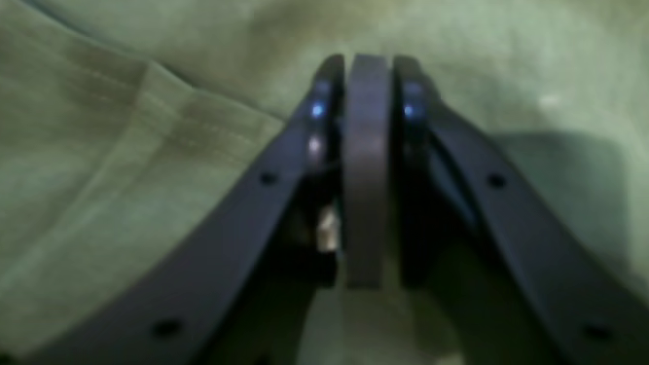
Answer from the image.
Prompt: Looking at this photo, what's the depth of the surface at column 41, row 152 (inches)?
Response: Roughly 6 in.

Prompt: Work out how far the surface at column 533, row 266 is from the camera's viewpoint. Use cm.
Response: About 7 cm.

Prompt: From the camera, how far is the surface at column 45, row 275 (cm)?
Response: About 14 cm.

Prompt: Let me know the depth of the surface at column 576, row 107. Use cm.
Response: I'd say 11 cm.

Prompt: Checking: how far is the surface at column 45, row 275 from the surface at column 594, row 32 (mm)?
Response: Straight line: 147 mm.

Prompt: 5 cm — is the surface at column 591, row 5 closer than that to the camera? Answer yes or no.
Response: no

